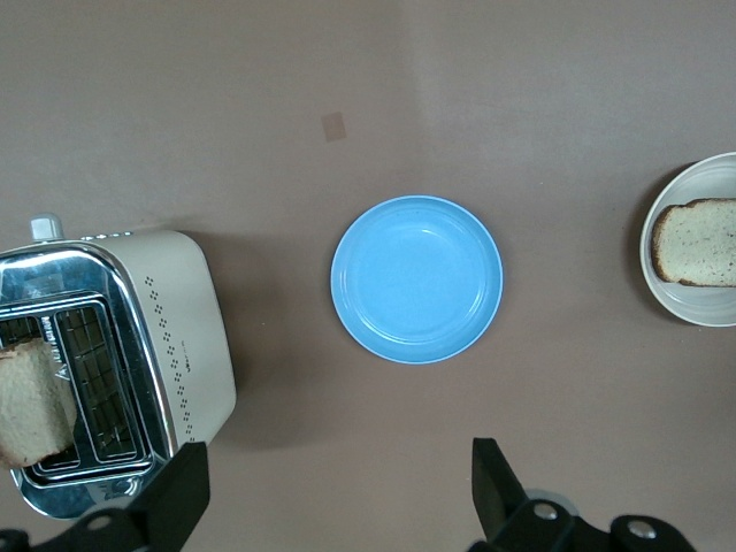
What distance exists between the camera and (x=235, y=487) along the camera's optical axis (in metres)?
0.59

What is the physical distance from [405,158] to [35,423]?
441 mm

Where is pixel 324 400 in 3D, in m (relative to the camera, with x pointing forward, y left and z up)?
(0.569, 0.060, -0.153)

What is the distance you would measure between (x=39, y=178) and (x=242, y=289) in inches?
10.77

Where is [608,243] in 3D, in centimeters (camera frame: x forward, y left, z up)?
(52.6, -28.2, 4.5)

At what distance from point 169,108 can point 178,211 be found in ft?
0.39

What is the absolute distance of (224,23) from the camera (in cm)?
49.5

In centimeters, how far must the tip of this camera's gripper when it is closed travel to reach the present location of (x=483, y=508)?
5.4

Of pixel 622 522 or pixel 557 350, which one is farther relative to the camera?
pixel 557 350

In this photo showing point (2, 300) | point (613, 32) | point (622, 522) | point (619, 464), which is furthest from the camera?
point (619, 464)

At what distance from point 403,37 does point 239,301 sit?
14.22 inches

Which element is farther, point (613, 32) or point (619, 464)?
point (619, 464)

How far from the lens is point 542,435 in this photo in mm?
570

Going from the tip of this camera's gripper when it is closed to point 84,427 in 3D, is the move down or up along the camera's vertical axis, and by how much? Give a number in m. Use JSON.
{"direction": "down", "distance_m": 0.066}

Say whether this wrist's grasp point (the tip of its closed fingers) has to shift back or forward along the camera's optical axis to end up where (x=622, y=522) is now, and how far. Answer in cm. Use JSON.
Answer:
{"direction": "back", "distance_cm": 6.6}

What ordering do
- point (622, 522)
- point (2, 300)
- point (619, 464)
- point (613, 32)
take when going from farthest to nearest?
point (619, 464)
point (613, 32)
point (2, 300)
point (622, 522)

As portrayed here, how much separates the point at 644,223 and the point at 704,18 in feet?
0.74

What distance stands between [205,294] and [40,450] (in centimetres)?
20.3

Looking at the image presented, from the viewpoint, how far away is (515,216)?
0.52 meters

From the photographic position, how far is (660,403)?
55.9 centimetres

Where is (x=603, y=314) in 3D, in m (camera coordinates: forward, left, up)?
(0.541, -0.283, -0.041)

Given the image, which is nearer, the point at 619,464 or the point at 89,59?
the point at 89,59

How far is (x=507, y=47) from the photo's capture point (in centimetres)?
49.3

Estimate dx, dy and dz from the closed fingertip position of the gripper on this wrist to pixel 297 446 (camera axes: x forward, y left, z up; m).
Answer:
(0.417, 0.087, -0.155)

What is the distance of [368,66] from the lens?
49.9 cm

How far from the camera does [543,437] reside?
1.872 ft

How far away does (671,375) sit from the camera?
1.812ft
